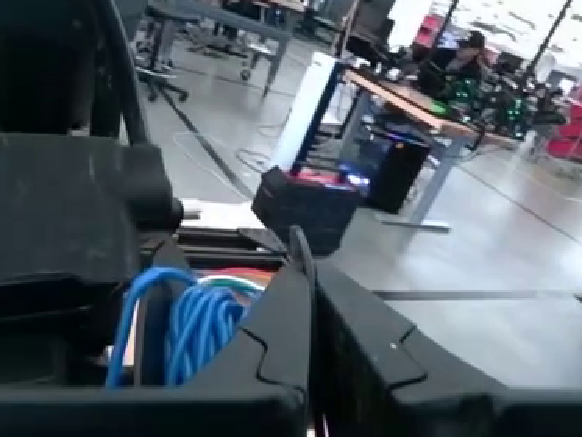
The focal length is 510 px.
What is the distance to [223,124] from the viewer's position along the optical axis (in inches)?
150.95

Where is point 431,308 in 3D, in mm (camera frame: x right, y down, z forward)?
(693, 443, 2568)

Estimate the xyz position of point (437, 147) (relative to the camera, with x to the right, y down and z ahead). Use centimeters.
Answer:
(95.7, -46.9, 335.7)

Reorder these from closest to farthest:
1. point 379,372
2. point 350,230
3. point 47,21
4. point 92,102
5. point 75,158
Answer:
point 379,372
point 75,158
point 47,21
point 92,102
point 350,230

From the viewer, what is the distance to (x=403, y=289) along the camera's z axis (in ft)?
8.647

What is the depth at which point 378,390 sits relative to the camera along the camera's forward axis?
0.206ft

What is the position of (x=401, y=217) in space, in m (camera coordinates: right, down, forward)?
(0.753, -0.009, 3.513)

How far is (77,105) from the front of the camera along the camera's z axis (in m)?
0.148

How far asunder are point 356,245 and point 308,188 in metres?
0.680

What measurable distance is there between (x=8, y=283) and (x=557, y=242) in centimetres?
483.8

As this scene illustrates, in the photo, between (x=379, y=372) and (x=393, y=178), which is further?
(x=393, y=178)

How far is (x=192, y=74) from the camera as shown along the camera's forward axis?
15.599ft

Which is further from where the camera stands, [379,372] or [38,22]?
[38,22]

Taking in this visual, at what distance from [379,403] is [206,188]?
280.8 cm

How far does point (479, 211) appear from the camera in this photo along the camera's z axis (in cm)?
435.3

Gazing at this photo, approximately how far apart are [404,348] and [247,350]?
0.021 meters

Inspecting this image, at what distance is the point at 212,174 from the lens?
2.987m

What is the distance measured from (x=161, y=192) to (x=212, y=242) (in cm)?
59.7

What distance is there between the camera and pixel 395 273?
2.768m

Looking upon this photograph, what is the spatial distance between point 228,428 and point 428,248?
3.328 metres

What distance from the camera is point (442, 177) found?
340.6cm

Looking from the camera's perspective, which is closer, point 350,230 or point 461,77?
point 350,230

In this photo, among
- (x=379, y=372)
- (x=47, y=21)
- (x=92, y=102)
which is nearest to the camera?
(x=379, y=372)
